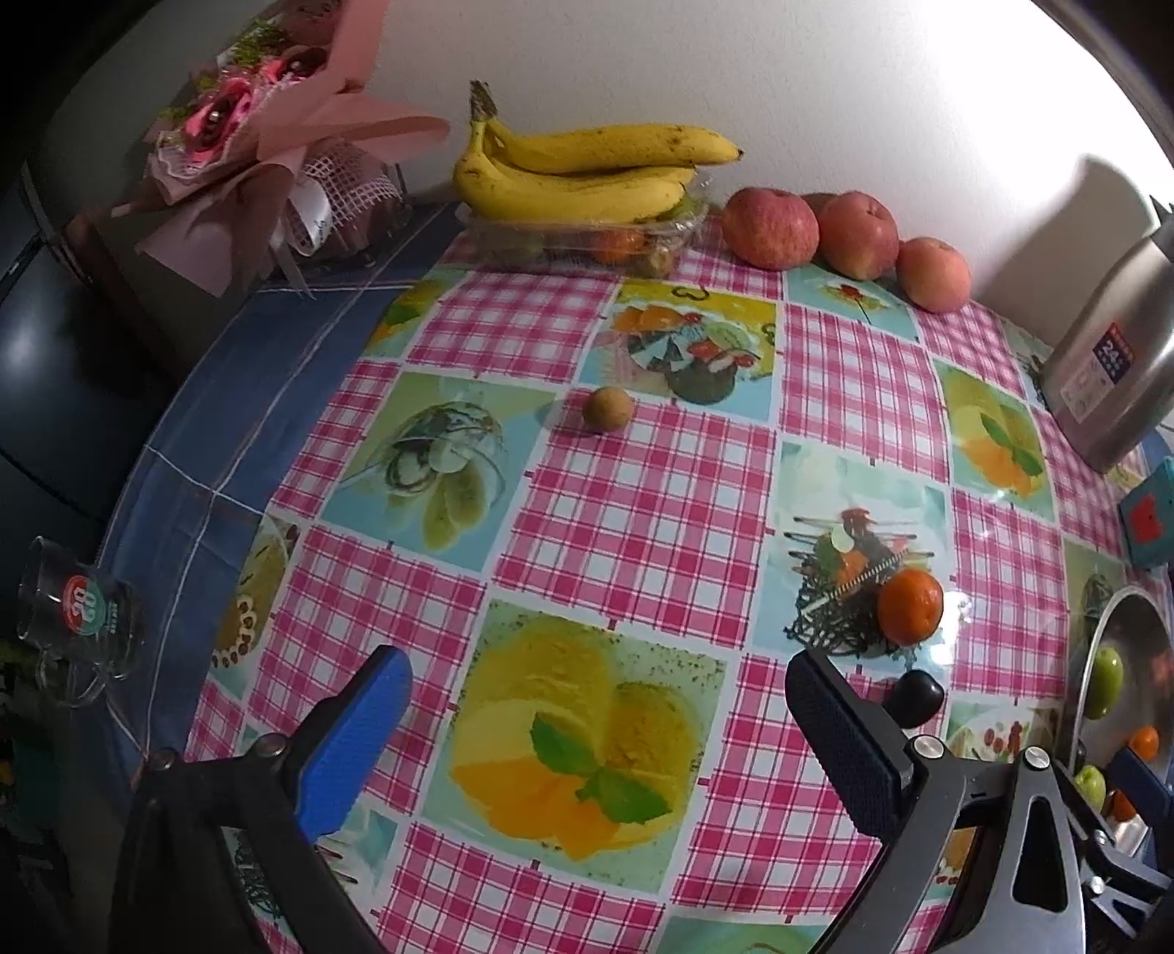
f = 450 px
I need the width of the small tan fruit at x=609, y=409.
2.7 centimeters.

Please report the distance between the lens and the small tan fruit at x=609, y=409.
22.8 centimeters.

